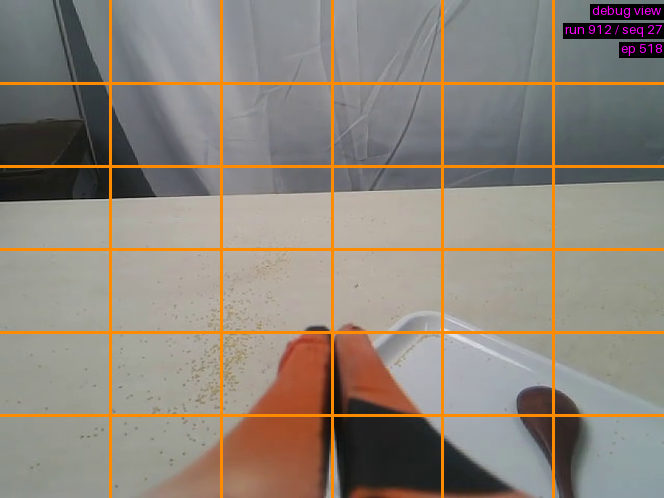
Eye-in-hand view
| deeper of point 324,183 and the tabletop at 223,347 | Point 324,183. |
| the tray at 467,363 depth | 39.3 centimetres. |
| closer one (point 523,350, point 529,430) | Point 529,430. |
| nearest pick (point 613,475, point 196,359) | Point 613,475. |
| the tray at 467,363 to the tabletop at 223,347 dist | 19.3 centimetres. |
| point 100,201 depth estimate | 67.0 centimetres. |
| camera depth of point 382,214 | 63.0 centimetres. |
